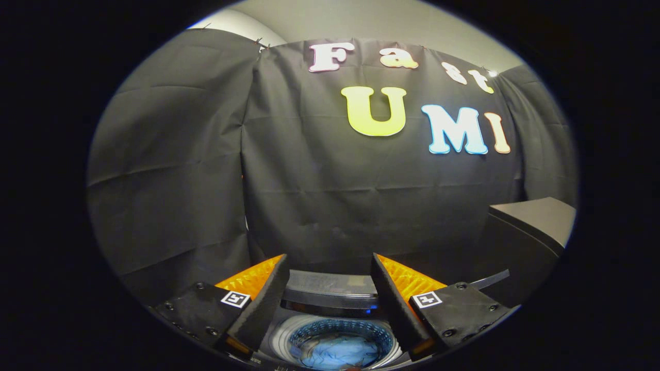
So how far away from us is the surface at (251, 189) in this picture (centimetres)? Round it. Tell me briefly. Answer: The distance between the lens and the surface at (251, 189) is 67cm.
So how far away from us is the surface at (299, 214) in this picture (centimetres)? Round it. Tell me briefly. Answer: The distance between the lens and the surface at (299, 214) is 74cm.
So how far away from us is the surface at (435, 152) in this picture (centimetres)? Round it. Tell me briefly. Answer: The distance between the lens and the surface at (435, 152) is 69cm.
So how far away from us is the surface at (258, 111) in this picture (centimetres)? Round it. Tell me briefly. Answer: The distance between the lens and the surface at (258, 111) is 66cm.
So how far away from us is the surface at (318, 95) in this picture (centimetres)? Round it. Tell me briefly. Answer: The distance between the lens and the surface at (318, 95) is 70cm.
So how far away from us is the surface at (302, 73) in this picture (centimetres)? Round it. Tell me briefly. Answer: The distance between the lens and the surface at (302, 73) is 68cm.
